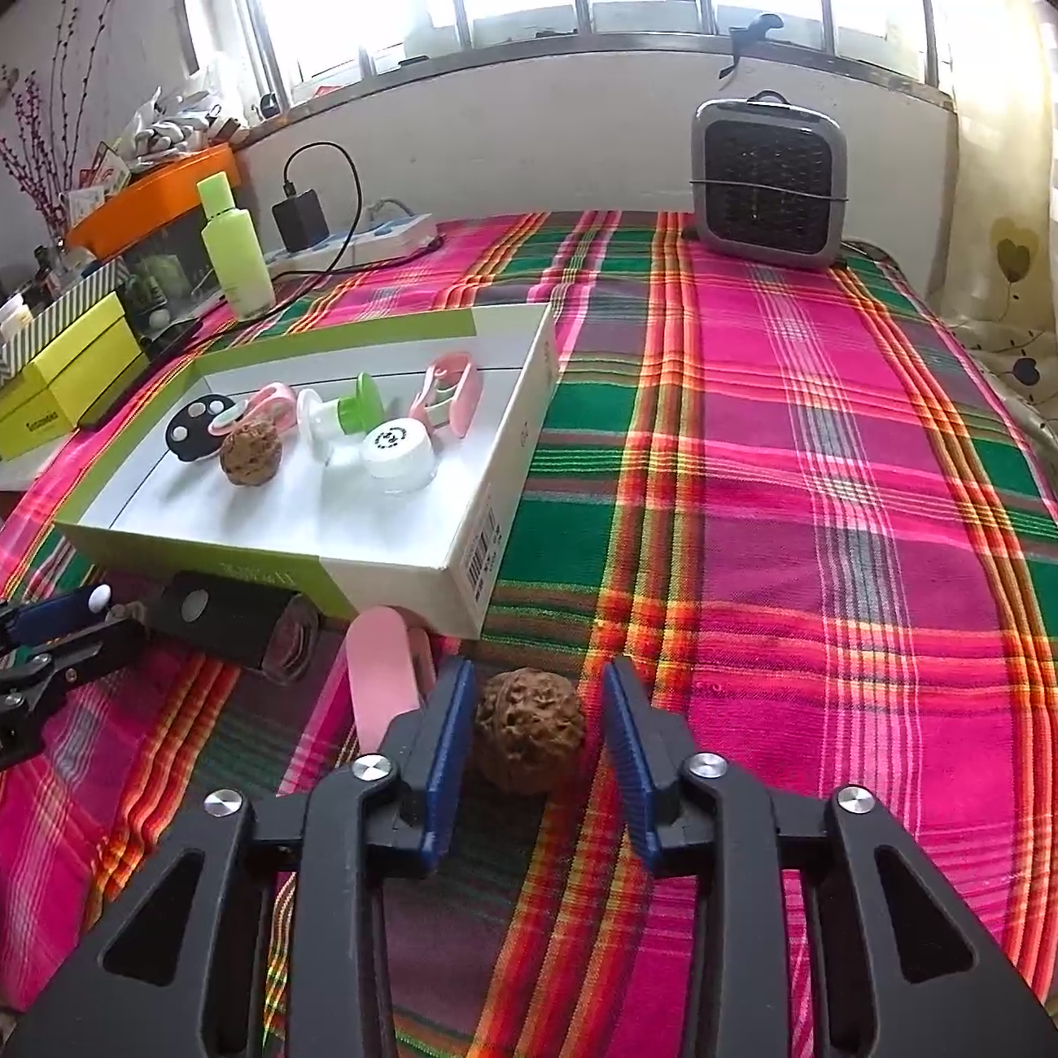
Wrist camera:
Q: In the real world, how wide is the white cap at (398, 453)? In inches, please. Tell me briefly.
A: 1.0 inches, roughly.
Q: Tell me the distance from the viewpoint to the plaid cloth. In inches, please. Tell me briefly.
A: Around 6.3 inches.
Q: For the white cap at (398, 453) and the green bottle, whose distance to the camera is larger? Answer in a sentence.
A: The green bottle is more distant.
